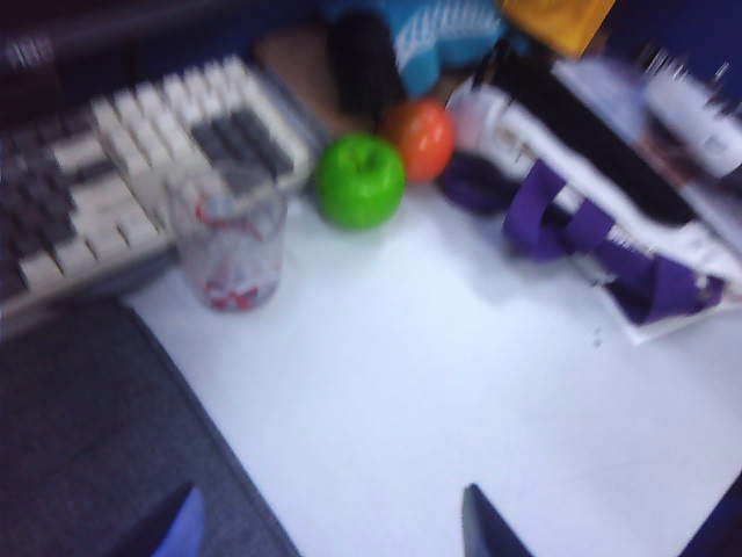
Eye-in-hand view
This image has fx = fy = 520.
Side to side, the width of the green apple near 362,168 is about 2.9 in.
